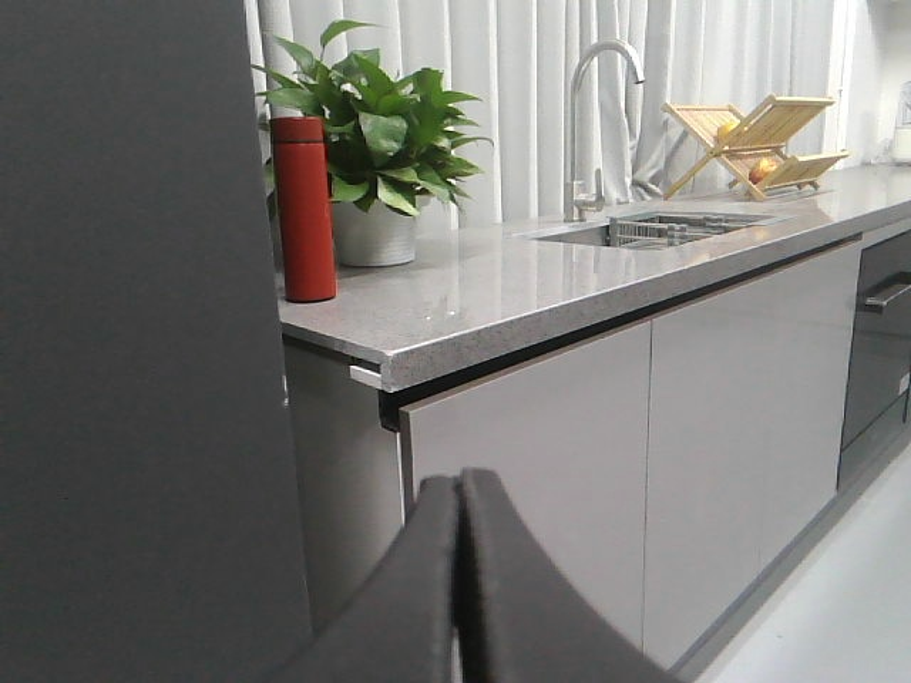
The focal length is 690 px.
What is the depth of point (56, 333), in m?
0.434
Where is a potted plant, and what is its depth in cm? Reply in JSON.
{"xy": [377, 158], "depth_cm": 106.4}
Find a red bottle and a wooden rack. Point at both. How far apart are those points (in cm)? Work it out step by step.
Red bottle: pixel (302, 207), depth ≈ 91.0 cm
Wooden rack: pixel (748, 135), depth ≈ 217.7 cm
Gap in the image plane ≈ 118.0 cm
Depth gap = 217.7 - 91.0 = 126.7 cm
Distance = sqrt(gap in the image plane^2 + depth gap^2) = sqrt(118.0^2 + 126.7^2) = 173.1 cm
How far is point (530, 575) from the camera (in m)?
0.082
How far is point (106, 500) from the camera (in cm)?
47.0
